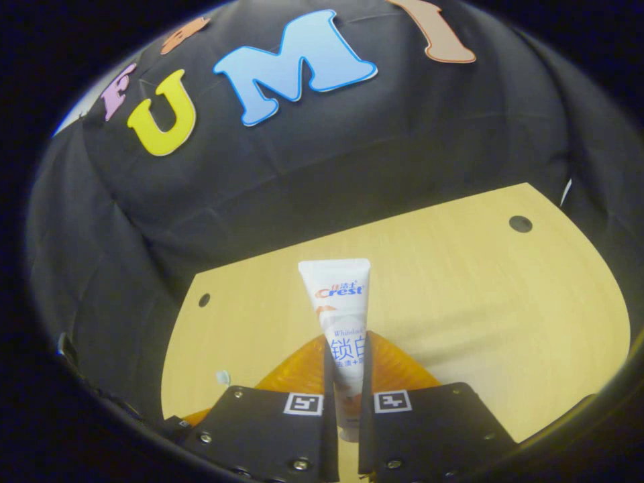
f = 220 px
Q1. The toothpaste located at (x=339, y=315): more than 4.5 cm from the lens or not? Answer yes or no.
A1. yes

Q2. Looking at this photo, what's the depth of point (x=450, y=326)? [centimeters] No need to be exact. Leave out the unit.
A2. 23

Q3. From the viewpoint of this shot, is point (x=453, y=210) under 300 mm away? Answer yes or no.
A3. no

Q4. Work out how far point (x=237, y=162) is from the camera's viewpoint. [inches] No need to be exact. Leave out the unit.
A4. 21

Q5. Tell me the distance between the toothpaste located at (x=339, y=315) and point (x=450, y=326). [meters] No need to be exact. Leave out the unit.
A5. 0.22

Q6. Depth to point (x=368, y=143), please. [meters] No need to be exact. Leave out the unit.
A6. 0.45

